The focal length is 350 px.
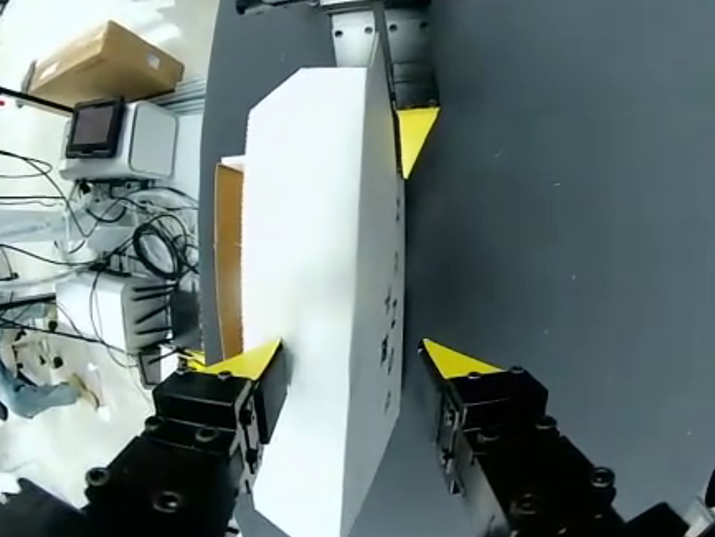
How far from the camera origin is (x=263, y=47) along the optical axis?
271mm

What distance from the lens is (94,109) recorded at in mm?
781

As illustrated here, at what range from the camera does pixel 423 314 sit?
0.277 metres

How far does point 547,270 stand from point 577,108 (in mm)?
143

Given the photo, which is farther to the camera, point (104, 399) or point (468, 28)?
point (104, 399)

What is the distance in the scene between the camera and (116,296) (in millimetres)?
868

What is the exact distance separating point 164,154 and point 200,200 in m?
0.867

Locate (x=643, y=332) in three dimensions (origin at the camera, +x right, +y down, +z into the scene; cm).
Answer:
(26.8, 7.1, 24.3)

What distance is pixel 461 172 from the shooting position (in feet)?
0.847

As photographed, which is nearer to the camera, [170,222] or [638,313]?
[638,313]

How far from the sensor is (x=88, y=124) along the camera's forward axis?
79.0 centimetres

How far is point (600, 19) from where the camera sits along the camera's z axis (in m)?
0.211

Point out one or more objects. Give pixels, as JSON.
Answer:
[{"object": "white lid panel", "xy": [326, 324]}]

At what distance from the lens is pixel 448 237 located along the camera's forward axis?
266 mm

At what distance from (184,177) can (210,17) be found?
0.698 metres

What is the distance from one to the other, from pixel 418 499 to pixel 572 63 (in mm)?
444

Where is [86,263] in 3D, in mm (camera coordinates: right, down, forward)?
(-973, 17, 979)
